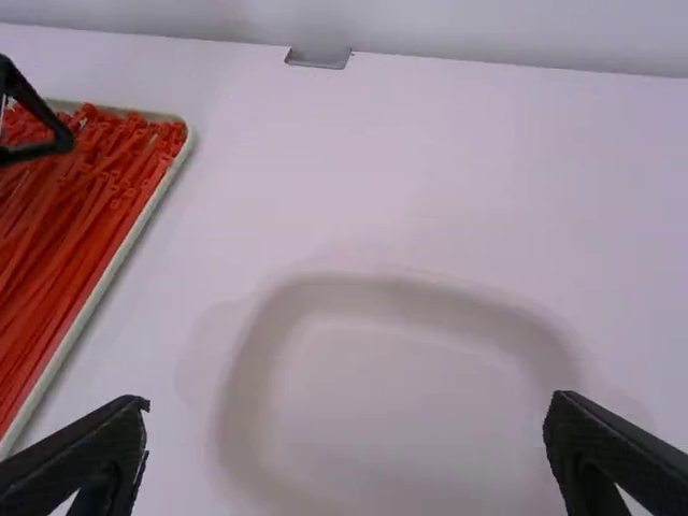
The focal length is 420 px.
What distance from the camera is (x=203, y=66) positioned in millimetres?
437

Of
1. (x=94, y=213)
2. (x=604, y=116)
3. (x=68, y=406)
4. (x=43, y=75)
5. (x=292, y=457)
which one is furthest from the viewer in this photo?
(x=43, y=75)

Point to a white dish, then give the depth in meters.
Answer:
(398, 364), 0.258 meters

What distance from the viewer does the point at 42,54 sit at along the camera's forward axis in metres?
0.471

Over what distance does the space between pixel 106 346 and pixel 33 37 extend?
1.429ft

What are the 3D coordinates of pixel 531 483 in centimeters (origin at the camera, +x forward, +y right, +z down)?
(21.8, 9.7, 11.5)

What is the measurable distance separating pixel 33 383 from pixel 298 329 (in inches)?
6.64

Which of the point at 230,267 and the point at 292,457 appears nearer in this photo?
the point at 292,457

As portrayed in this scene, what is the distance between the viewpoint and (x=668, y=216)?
0.299 m

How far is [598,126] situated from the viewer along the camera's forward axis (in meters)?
0.350

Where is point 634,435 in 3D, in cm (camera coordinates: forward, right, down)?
(7.0, 4.9, 2.9)

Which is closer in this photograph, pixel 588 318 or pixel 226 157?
pixel 588 318

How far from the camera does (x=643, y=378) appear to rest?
0.800 feet

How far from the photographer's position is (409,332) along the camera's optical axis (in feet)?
0.877

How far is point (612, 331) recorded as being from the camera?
260 mm

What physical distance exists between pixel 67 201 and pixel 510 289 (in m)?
0.341

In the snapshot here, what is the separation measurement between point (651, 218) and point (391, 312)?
0.203 metres

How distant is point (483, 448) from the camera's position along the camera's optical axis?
23.0 centimetres
